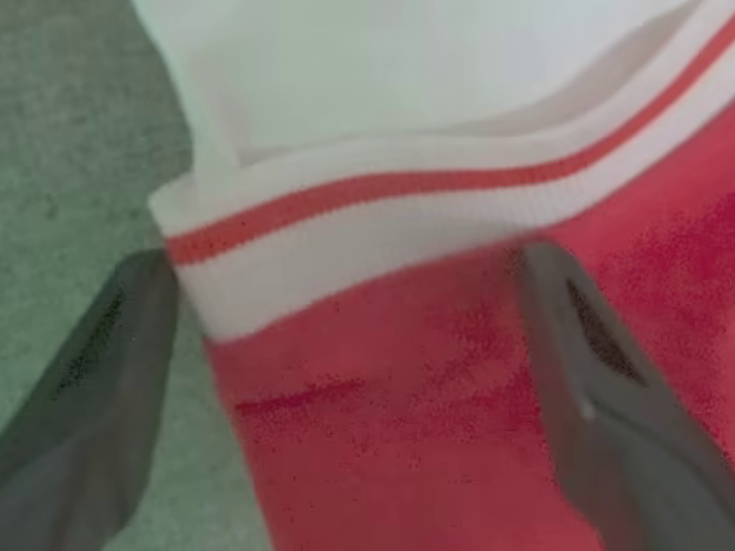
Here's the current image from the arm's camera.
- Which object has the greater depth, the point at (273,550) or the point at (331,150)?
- the point at (273,550)
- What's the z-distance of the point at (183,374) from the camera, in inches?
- 4.6 inches
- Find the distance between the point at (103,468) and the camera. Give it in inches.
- 3.2 inches
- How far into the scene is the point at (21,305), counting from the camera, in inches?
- 4.4 inches
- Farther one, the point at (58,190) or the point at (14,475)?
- the point at (58,190)
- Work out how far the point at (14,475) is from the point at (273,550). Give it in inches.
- 2.6 inches
